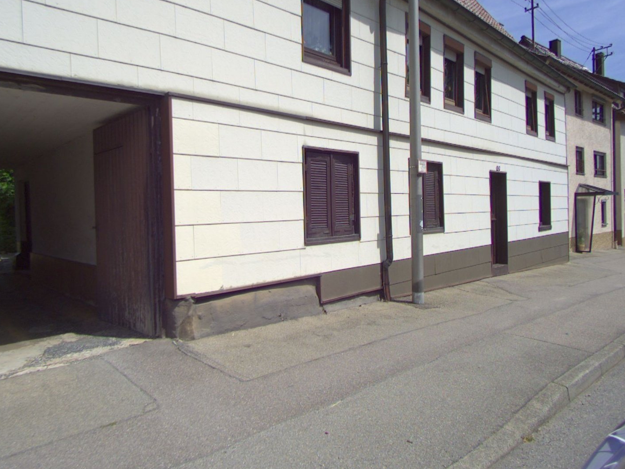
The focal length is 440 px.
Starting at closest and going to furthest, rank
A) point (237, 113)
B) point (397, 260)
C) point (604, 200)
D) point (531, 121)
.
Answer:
point (237, 113), point (397, 260), point (531, 121), point (604, 200)

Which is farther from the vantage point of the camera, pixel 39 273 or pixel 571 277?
pixel 571 277

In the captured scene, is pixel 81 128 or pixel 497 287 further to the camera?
pixel 497 287

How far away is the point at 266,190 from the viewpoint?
5197 millimetres

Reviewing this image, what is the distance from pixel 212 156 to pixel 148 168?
69 centimetres

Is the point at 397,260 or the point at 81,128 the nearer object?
the point at 81,128

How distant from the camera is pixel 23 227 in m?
9.39

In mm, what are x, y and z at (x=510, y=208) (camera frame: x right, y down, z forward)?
(4500, -577, 10514)

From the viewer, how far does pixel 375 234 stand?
6791 mm

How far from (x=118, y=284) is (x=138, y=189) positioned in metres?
1.19

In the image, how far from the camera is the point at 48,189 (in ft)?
24.8

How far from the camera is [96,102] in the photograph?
172 inches

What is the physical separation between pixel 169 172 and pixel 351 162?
2.98 meters

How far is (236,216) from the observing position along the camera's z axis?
16.0 ft

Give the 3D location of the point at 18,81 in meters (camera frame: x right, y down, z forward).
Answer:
(-2.46, -1.23, 3.41)

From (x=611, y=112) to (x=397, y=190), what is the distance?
1989 centimetres

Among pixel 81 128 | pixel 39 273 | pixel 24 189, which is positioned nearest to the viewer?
pixel 81 128

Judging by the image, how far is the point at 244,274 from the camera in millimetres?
4965

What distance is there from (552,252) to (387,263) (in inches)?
328

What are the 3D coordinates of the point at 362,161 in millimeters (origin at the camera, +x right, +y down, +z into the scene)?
(727, -1041, 6562)

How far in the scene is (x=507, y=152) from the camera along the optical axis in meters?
10.5

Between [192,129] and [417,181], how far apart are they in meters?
3.64

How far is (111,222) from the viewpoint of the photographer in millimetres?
4976
